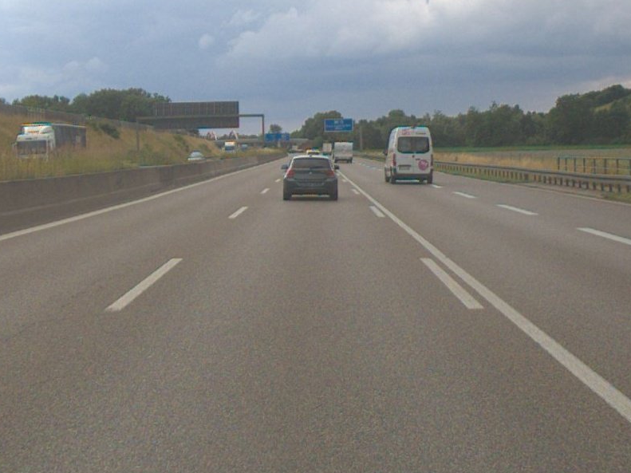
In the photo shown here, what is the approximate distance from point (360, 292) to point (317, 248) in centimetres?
647

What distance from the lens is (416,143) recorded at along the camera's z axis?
60543 millimetres

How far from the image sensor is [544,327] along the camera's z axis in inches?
455

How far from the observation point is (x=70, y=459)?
6.68m

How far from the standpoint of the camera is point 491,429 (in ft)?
23.7

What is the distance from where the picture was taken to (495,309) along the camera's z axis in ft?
41.9

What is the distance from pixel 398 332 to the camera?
11.3 m

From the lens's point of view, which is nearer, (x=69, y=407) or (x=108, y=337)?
(x=69, y=407)

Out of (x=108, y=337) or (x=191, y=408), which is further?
(x=108, y=337)

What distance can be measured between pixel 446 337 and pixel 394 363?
120 cm

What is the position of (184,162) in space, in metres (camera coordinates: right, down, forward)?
(-6.78, -3.69, 67.01)

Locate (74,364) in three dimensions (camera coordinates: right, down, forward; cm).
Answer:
(-177, 89, 963)

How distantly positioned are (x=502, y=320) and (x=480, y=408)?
13.5 ft

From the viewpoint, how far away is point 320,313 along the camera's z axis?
497 inches

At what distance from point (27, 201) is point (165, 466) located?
74.8 ft

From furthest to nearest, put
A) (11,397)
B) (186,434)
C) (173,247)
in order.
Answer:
1. (173,247)
2. (11,397)
3. (186,434)

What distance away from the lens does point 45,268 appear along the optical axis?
17.5 metres

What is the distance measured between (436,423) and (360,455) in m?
0.93

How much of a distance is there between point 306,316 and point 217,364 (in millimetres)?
2850

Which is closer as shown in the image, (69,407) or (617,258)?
(69,407)

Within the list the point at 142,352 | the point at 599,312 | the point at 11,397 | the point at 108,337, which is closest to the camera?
the point at 11,397

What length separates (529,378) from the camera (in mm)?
8904

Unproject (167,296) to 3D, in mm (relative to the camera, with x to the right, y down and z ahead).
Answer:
(-1597, 614, 14018)
